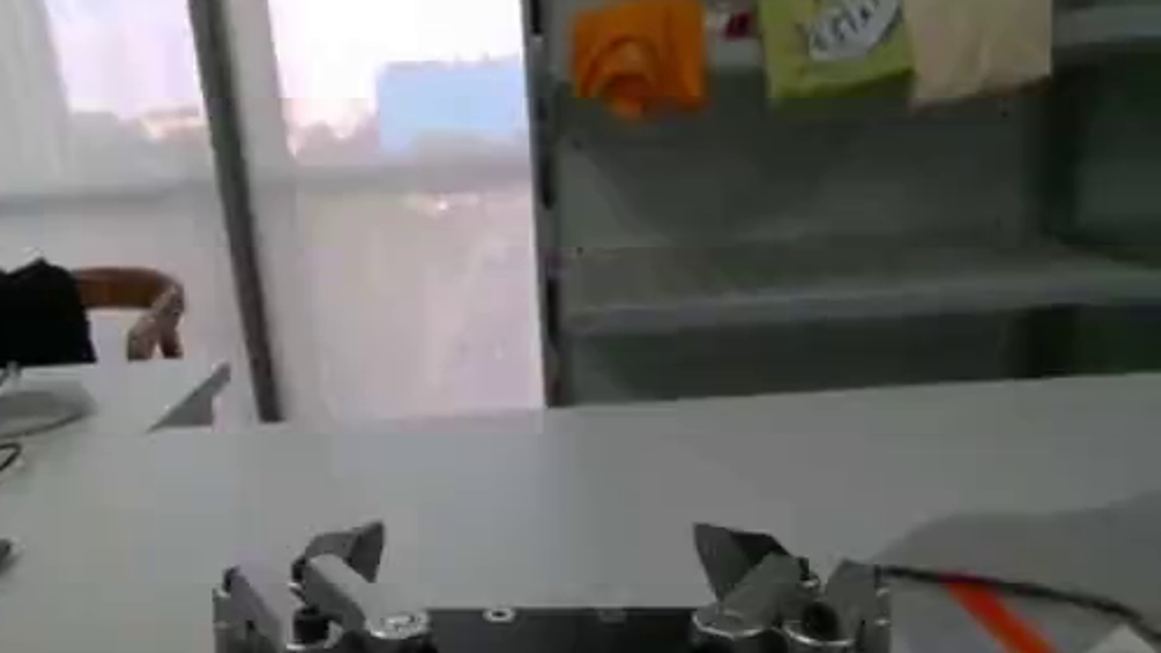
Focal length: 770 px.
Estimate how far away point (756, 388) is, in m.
1.532
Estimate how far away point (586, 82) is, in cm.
105.1
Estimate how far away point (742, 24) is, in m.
1.102
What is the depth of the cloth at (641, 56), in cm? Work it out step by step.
Physical span ≈ 17.5 cm
Edge pixels: (571, 59), (702, 54)
Span in pixels = sqrt((702 - 571)^2 + (59 - 54)^2) = 131 px
Depth = focal length * physical span / span in pixels = 770 * 17.5 / 131 = 102.9 cm
